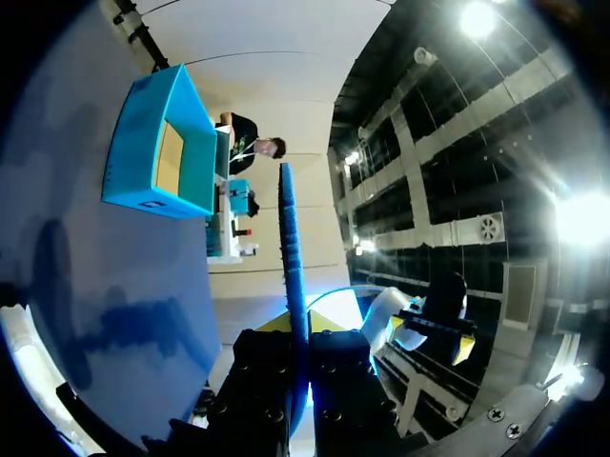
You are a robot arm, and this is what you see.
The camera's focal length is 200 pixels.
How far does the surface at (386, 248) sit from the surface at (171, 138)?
513.8 cm.

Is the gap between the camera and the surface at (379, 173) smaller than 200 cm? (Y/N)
N.

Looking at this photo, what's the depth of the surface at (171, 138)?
49.1 cm.

